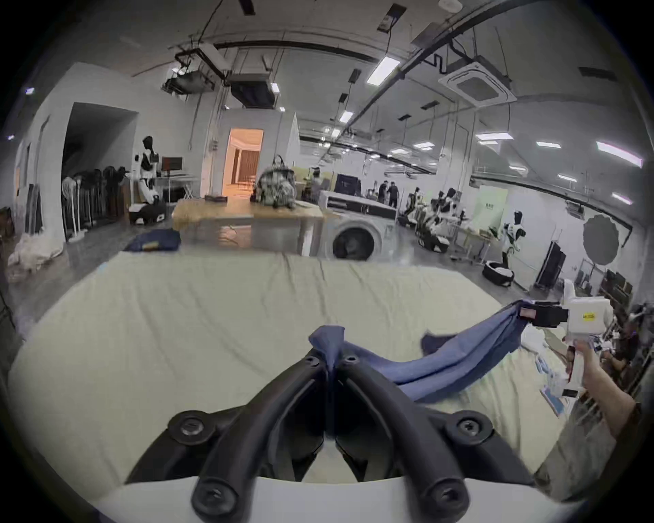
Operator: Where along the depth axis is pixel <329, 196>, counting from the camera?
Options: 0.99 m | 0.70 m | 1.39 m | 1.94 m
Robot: 1.39 m
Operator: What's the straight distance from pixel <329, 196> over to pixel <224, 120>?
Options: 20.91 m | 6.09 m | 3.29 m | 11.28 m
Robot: 6.09 m
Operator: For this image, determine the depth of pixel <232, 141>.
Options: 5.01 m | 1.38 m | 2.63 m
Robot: 5.01 m
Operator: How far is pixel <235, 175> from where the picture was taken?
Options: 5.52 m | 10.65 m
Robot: 5.52 m
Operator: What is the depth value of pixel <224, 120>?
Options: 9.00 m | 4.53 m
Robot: 4.53 m
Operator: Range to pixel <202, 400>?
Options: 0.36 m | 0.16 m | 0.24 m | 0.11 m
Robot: 0.24 m
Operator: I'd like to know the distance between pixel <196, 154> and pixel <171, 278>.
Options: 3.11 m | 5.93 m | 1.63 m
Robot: 5.93 m
